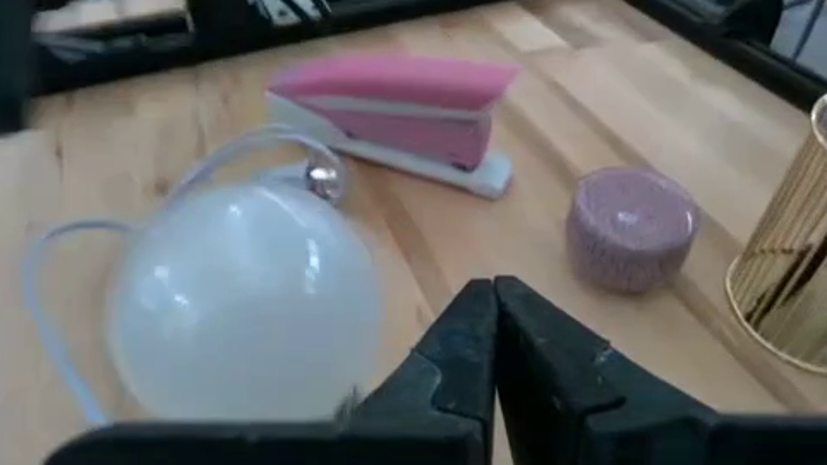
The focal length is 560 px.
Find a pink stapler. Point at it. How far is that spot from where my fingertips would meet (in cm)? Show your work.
Where the fingertips would meet: pixel (496, 312), depth ≈ 10.9 cm
Pink stapler: pixel (395, 108), depth ≈ 30.3 cm
Ahead = object depth - fingertip depth = 30.3 - 10.9 = 19.4 cm
Right of the fingertips ≈ -3.6 cm
Down from the fingertips ≈ -7.7 cm
Total distance = √(ahead² + right² + down²) = √(19.4² + (-3.6)² + (-7.7)²) = 21.2 cm
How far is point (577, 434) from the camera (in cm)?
6.2
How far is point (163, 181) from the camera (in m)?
0.339
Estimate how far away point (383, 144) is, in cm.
33.1
